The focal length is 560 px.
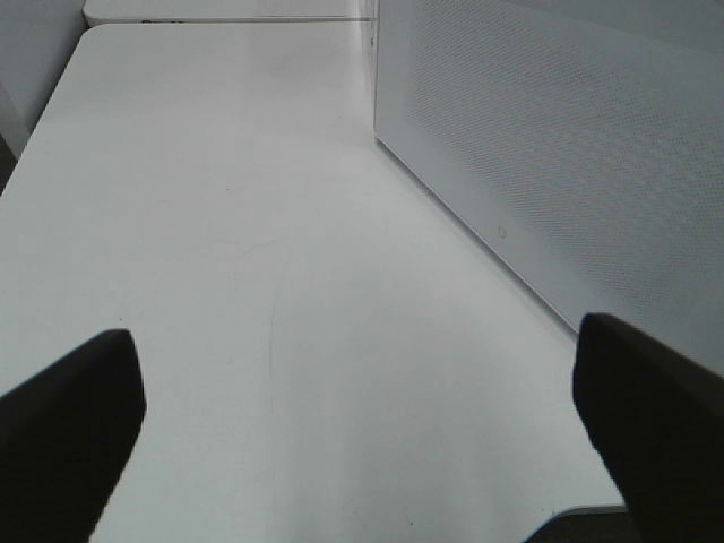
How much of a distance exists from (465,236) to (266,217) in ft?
0.559

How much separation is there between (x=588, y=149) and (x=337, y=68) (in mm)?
378

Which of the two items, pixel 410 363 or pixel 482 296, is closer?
pixel 410 363

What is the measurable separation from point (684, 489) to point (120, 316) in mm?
399

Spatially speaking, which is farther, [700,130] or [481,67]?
[481,67]

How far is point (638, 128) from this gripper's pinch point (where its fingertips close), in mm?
234

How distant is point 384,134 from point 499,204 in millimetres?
162

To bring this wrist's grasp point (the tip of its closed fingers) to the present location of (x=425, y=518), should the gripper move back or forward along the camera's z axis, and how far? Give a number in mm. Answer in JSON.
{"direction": "forward", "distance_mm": 205}

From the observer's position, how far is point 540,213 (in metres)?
0.375

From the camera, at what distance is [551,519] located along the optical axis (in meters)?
0.327

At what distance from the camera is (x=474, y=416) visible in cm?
36.6

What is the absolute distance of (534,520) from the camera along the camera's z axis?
1.067 feet

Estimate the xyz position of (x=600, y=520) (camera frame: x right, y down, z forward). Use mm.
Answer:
(140, 159, 328)

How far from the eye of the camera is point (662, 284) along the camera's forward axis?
30.7cm

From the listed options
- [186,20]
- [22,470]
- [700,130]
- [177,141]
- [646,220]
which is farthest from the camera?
[186,20]

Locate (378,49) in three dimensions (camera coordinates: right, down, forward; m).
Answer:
(0.016, -0.168, 0.477)

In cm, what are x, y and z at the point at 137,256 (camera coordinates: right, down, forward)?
(-18.0, 0.8, 45.3)

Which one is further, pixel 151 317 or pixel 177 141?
pixel 177 141

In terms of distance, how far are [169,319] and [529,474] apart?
0.879ft

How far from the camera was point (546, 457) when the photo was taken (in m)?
0.349

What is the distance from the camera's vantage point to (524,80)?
0.341 meters

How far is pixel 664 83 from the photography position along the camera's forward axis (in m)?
0.262

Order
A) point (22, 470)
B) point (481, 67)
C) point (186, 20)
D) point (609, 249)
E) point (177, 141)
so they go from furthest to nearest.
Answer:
point (186, 20), point (177, 141), point (481, 67), point (609, 249), point (22, 470)

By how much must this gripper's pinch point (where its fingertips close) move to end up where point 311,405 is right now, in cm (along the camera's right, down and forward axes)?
(-3.2, 7.3, 24.9)

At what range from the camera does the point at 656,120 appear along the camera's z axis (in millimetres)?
273

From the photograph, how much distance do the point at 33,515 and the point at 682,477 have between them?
99mm

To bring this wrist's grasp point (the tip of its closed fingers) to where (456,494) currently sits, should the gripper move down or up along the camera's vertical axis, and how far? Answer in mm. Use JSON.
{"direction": "down", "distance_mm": 116}
